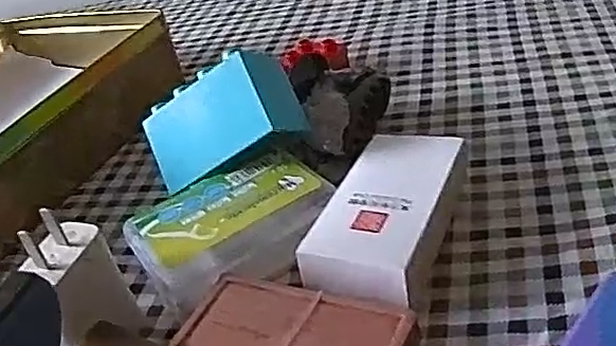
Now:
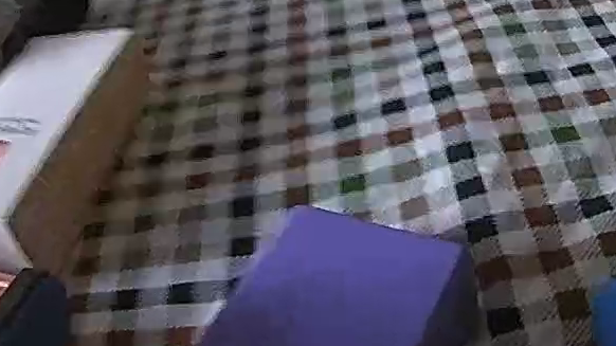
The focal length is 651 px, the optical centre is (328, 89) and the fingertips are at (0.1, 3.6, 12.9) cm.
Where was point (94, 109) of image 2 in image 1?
[445, 195]
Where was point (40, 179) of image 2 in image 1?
[420, 243]
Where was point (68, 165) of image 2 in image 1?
[431, 235]
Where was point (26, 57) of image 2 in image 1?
[377, 149]
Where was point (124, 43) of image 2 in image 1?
[460, 148]
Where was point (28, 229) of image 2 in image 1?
[411, 277]
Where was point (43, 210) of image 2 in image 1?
[417, 265]
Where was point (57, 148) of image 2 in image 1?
[428, 222]
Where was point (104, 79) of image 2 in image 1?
[450, 174]
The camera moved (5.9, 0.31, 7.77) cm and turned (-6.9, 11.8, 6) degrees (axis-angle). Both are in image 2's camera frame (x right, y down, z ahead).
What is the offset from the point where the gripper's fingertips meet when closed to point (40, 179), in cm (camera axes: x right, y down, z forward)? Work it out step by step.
Match in image 1: (420, 243)
Lens distortion: too large to triangulate
Depth ~ 14.3 cm
Right of the camera ~ -6.9 cm
Down from the camera ~ 2.1 cm
From the fingertips = (right, down, depth) - fingertips = (-6.9, 2.1, 14.3) - (0.1, 3.6, 12.9) = (-7.0, -1.5, 1.4) cm
Between the fingers? no
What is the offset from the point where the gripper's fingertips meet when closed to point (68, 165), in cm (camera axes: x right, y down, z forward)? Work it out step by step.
Match in image 1: (431, 235)
Lens distortion: too large to triangulate
Depth ~ 15.4 cm
Right of the camera ~ -6.6 cm
Down from the camera ~ 1.9 cm
From the fingertips = (right, down, depth) - fingertips = (-6.6, 1.9, 15.4) - (0.1, 3.6, 12.9) = (-6.7, -1.7, 2.5) cm
Between the fingers? no
